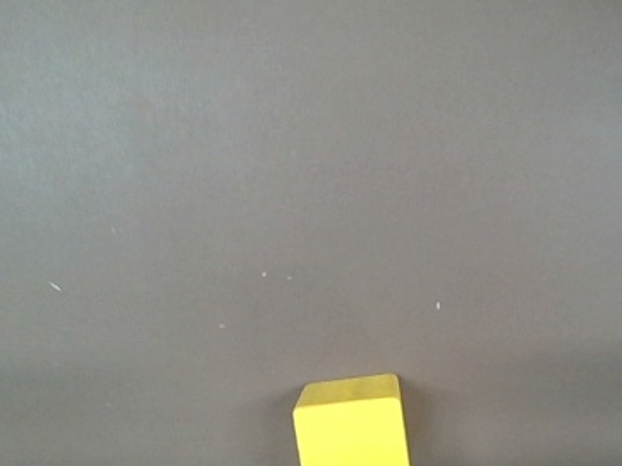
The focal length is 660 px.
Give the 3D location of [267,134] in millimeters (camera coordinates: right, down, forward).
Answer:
(-21, -49, 337)

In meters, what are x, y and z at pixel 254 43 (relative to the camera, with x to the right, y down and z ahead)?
(-0.027, -0.093, 0.337)

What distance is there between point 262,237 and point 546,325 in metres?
0.15

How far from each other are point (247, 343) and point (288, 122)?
0.12 metres

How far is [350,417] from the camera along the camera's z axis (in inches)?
11.32

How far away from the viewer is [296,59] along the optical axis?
0.34 metres

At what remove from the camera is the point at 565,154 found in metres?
0.32

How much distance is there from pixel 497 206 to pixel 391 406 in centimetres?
11.4

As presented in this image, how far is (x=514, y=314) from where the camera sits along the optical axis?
1.062ft

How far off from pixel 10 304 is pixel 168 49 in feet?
0.51

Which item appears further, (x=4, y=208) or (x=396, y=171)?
(x=4, y=208)

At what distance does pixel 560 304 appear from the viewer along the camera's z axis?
321 millimetres

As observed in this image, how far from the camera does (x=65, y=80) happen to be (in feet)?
1.14

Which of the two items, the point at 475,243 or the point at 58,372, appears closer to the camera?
the point at 475,243

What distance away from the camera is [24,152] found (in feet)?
1.15

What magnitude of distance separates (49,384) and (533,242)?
0.864ft

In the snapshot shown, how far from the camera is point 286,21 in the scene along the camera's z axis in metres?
0.34

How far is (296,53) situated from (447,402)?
193 mm

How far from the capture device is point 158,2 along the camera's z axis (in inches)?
13.47

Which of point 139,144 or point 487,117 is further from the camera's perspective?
point 139,144

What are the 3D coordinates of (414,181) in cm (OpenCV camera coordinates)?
(5.2, -2.5, 32.9)
